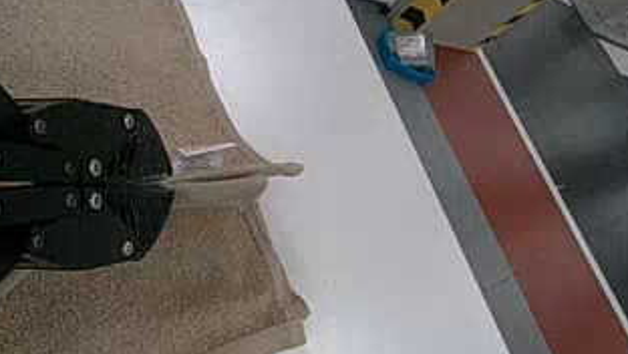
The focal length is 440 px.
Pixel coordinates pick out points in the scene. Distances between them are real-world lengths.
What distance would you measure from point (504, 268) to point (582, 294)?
688mm

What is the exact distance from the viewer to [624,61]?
230.56 inches

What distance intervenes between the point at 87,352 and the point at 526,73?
363.9cm

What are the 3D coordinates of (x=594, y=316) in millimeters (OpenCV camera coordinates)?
(1463, 729, 2236)

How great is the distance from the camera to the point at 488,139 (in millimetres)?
2421

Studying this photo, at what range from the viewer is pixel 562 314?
2065 millimetres

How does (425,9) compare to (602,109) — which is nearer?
(425,9)

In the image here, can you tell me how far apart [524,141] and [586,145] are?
104.1cm

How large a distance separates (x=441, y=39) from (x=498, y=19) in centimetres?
35.2

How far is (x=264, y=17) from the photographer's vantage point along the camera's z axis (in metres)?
0.393

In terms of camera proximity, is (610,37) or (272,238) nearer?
(272,238)

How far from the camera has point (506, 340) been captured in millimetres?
1726

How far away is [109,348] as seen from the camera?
203 mm

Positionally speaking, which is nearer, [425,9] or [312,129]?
[312,129]

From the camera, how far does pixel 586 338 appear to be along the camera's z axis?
209.6 cm

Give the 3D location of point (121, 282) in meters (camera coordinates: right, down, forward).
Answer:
(-0.097, 0.053, 0.220)

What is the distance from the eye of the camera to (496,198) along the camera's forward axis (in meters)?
2.186

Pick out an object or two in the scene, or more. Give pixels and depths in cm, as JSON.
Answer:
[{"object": "towel", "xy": [135, 312], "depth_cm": 21.7}]
